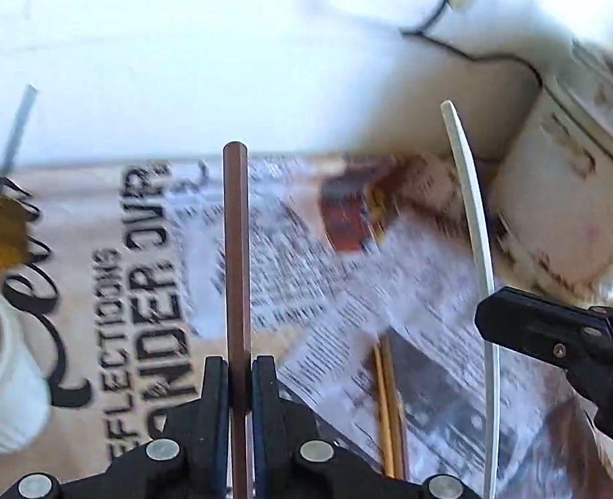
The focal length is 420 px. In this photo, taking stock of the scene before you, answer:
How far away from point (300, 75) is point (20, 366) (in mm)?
327

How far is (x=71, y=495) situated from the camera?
0.197ft

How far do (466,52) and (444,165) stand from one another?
0.452 ft

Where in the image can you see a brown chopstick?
(237, 263)

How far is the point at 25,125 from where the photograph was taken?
285mm

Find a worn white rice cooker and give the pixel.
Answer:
(599, 189)

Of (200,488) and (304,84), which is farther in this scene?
(304,84)

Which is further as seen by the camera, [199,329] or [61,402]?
[199,329]

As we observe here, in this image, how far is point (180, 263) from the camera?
13.98 inches

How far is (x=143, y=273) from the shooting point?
1.111ft

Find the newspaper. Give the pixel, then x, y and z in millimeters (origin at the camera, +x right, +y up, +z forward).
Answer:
(141,270), at (-143, -18, 340)

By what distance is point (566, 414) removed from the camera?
1.119 feet

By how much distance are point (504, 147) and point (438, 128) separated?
0.474 ft

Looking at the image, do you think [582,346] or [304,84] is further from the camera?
[304,84]

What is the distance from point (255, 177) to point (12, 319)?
0.259 m

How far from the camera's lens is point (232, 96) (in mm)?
352

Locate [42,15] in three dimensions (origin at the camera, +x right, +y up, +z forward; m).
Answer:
(-0.187, 0.179, 0.226)

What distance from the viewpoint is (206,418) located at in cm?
8.7

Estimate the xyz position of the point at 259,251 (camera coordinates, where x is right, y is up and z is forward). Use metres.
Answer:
(-0.044, -0.002, 0.389)

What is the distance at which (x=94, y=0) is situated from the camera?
23.7 cm
